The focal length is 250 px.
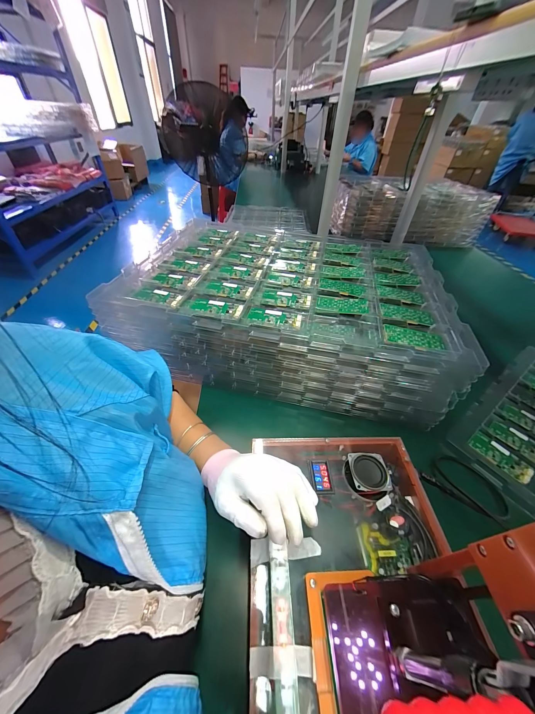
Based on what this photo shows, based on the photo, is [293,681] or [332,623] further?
[332,623]

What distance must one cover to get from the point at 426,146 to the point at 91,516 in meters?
1.533

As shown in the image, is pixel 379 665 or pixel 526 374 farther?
pixel 526 374

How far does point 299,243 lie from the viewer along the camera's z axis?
0.677 metres

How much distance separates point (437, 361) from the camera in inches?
14.57

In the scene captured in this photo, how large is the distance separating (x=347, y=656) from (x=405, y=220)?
132.5cm

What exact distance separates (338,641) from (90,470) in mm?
268

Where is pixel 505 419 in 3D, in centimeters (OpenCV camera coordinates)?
(49.1, 12.8, 51.7)

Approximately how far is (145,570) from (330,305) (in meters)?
0.439

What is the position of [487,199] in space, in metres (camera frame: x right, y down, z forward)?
(0.943, -0.672, 1.076)

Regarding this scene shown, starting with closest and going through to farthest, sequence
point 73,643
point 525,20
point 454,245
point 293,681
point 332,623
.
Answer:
1. point 73,643
2. point 293,681
3. point 332,623
4. point 525,20
5. point 454,245

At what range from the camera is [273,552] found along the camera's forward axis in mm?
265

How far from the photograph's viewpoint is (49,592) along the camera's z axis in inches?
5.52

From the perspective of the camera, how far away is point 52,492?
156mm

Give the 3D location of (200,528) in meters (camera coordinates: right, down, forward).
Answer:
(-0.071, 0.182, 0.267)

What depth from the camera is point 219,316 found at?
44.2 centimetres

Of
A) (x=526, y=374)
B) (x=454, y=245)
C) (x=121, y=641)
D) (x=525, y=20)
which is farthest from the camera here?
(x=454, y=245)

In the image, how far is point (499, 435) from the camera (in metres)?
0.491

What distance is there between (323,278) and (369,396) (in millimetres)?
264

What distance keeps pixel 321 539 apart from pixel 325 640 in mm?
81

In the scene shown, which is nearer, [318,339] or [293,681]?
[293,681]

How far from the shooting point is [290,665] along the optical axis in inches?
8.28

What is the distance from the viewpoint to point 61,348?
7.95 inches
